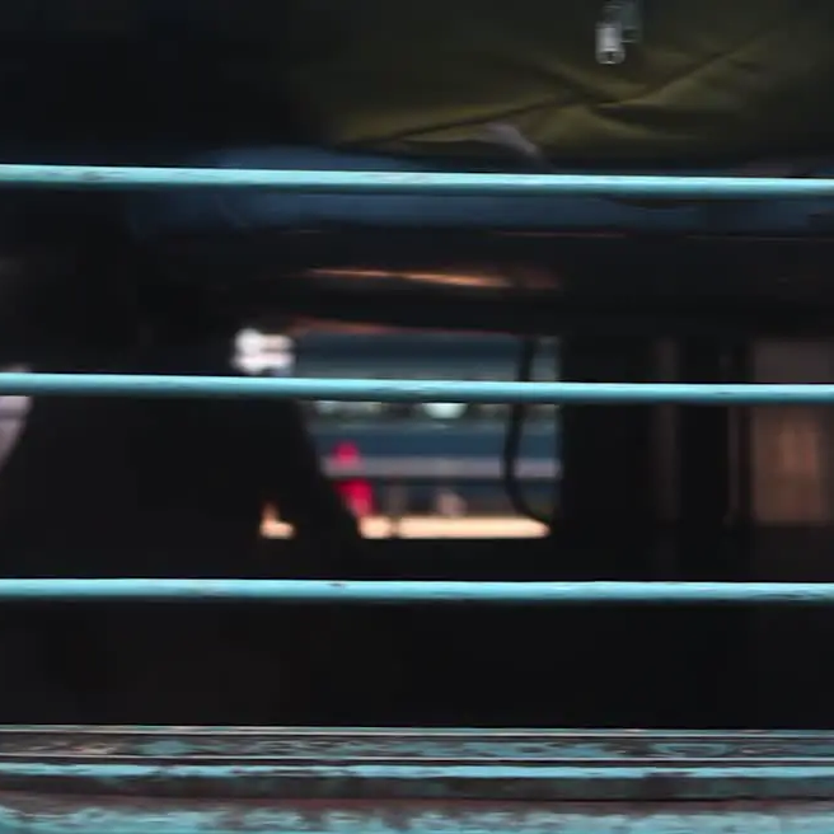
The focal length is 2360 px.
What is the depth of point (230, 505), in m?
2.13
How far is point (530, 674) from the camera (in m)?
2.03
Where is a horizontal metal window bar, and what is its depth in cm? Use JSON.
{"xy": [422, 178], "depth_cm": 135.3}
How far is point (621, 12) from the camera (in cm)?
147.9
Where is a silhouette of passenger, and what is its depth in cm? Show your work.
Pixel: (149, 497)
Edge pixels: (90, 253), (201, 718)
Size in pixels = sqrt((201 - 90)^2 + (718 - 253)^2) = 478 px
True size: about 42.8 cm
Depth = focal length * true size / size in pixels = 2360 * 42.8 / 478 = 211.3 cm
